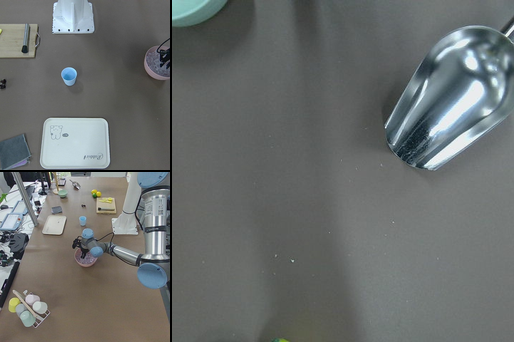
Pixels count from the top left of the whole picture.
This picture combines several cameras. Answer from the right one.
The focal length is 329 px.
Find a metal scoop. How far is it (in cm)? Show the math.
Location: (455, 100)
Opposite edges: (434, 46), (512, 108)
Apparent size = √((512 - 434)² + (108 - 46)²) = 100 px
Actual size ≈ 9.8 cm
Depth = focal length · actual size / apparent size = 329 · 9.8 / 100 = 32.2 cm
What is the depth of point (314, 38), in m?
0.36
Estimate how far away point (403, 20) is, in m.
0.36
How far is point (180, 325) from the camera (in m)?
0.37
